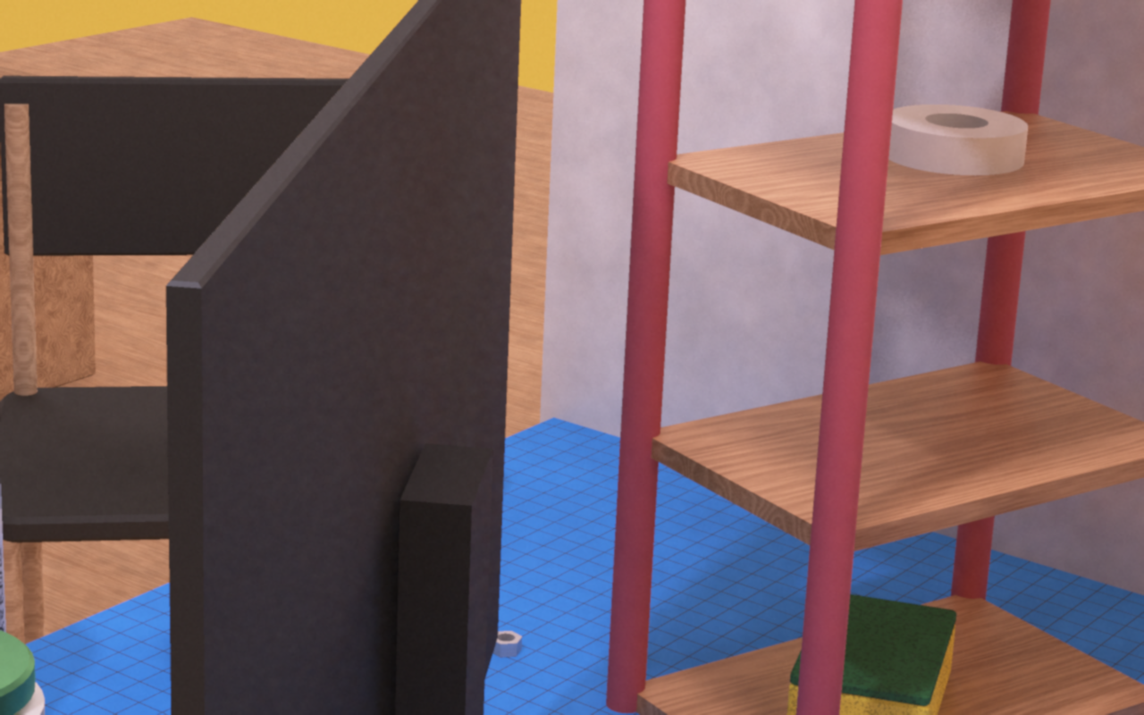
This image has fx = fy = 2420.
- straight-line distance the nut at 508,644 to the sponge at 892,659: 0.2 metres
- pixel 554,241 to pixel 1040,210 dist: 0.6 metres
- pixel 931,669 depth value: 1.3 metres
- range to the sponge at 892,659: 1.3 metres
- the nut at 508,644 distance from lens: 1.3 metres
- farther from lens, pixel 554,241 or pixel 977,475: pixel 554,241
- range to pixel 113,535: 2.6 metres
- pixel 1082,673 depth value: 1.3 metres
